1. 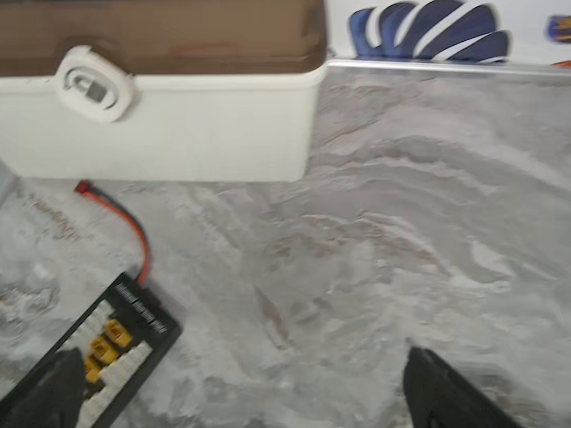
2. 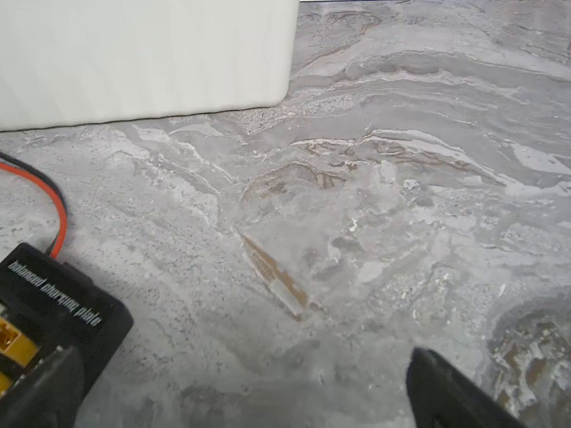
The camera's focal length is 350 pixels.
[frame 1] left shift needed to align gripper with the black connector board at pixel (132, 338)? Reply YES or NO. YES
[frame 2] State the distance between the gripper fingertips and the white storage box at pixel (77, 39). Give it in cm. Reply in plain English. Around 18.6 cm, I'd say.
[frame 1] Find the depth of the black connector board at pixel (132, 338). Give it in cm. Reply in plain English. 26.2 cm from the camera.
